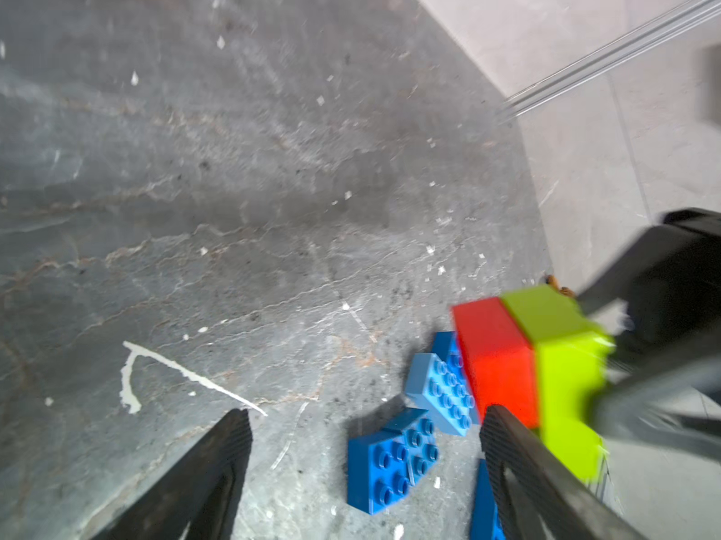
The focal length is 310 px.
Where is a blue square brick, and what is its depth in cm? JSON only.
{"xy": [432, 387], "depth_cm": 22.3}
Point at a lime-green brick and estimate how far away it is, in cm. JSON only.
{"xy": [572, 344], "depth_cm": 9.3}
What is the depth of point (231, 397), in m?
0.14
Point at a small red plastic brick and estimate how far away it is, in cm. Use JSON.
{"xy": [496, 348], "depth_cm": 9.7}
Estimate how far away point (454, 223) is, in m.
0.35
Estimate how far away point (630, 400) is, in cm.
9.3
